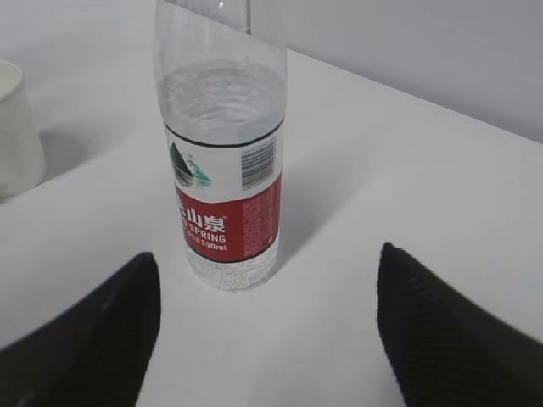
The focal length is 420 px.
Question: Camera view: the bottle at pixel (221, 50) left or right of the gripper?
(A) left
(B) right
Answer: A

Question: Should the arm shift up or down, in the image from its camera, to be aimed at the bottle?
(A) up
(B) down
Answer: A

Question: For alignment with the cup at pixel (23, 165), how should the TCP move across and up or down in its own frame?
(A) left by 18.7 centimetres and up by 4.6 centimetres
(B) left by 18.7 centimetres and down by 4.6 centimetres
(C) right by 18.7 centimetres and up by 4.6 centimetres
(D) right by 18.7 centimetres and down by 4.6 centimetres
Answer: B

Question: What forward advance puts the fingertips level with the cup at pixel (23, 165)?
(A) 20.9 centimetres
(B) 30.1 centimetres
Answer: A

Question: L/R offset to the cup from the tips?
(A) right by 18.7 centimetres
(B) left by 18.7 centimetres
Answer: B

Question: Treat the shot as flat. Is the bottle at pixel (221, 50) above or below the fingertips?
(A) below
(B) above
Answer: B

